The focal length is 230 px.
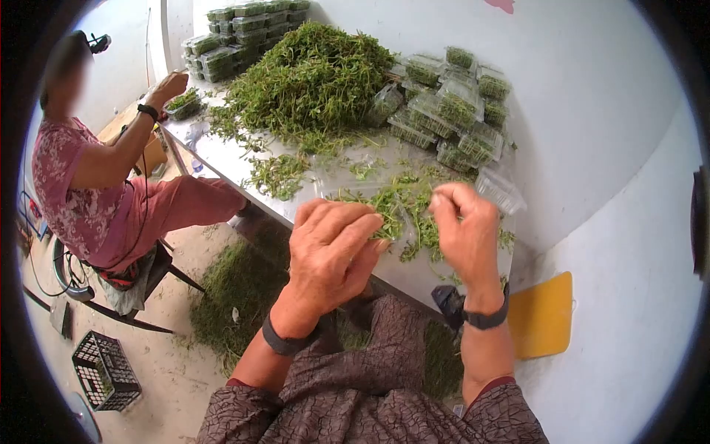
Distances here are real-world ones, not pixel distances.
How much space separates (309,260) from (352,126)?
16.98 inches

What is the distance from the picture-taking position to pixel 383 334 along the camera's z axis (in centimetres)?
48.1

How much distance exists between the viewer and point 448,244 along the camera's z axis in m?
0.21

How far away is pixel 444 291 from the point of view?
0.27m

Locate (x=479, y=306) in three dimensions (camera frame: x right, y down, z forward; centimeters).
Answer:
(12.8, 9.2, 21.5)

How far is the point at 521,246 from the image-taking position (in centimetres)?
102.5

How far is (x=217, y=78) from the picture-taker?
0.57m

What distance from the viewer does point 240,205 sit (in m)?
0.86

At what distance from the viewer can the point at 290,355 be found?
240mm

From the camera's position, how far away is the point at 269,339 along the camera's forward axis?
0.729 feet

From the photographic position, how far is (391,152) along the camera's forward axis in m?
0.52

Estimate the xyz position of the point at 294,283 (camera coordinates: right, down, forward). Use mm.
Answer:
(-68, 61, 215)

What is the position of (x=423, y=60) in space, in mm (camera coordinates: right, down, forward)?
(165, -442, 490)

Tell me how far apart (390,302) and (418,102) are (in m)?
0.47

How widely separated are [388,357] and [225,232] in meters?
1.06

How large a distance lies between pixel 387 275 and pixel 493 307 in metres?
0.18

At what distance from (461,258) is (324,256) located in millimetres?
130
